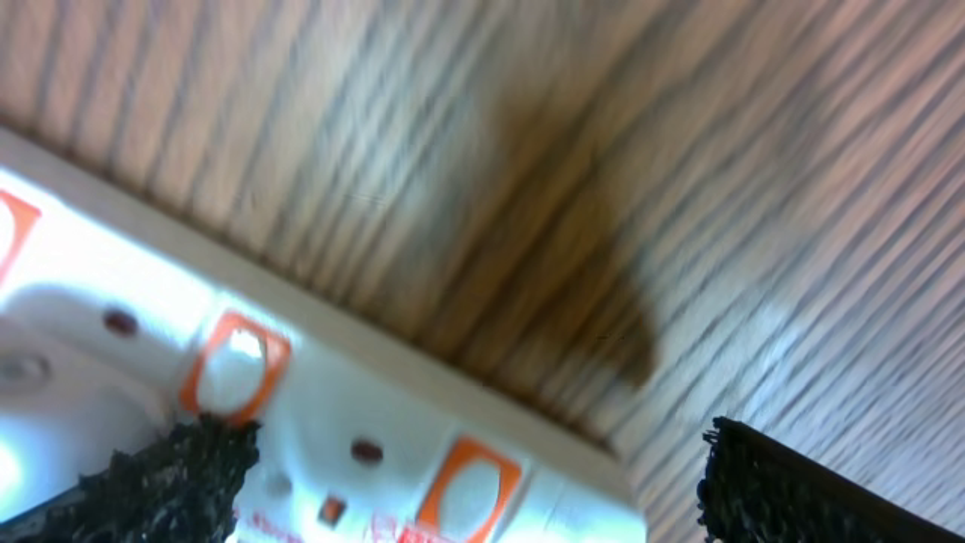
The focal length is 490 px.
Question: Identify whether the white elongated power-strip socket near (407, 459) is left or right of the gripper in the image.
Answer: left

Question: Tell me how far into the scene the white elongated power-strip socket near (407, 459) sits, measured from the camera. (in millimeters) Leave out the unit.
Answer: 99

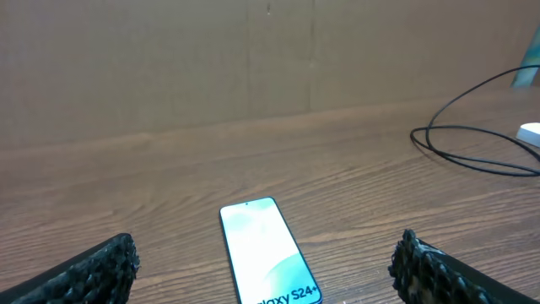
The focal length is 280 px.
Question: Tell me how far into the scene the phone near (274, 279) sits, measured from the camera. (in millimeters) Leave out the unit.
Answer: 266

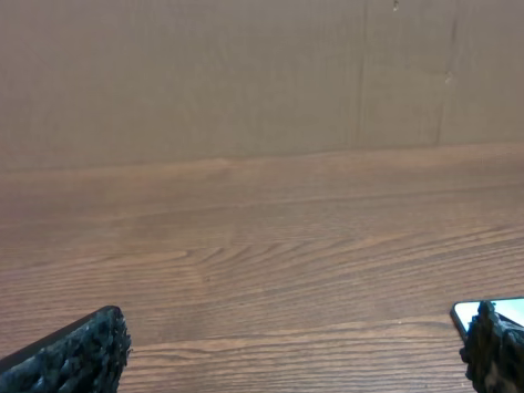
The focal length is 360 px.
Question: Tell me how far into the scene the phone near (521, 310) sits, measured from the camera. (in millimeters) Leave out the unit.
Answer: 299

